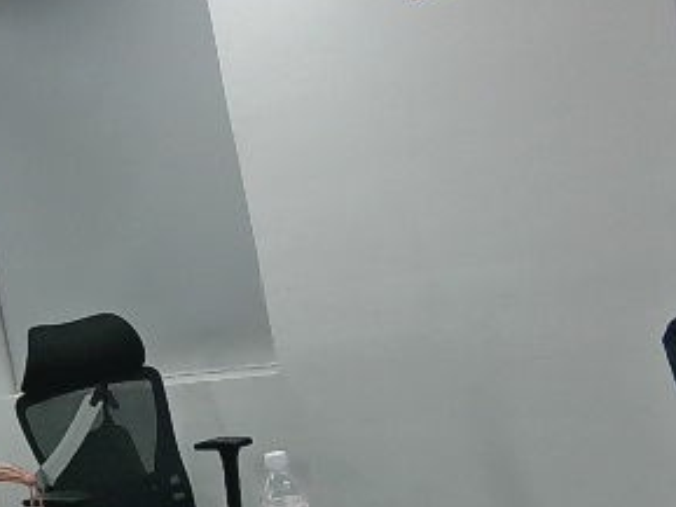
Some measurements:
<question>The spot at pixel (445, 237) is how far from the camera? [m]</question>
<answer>2.94 m.</answer>
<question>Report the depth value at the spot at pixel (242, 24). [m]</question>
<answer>3.34 m.</answer>
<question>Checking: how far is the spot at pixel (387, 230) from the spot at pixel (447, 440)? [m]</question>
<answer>0.61 m.</answer>
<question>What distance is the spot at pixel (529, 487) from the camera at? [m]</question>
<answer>2.86 m.</answer>
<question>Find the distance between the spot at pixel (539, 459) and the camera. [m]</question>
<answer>2.83 m.</answer>
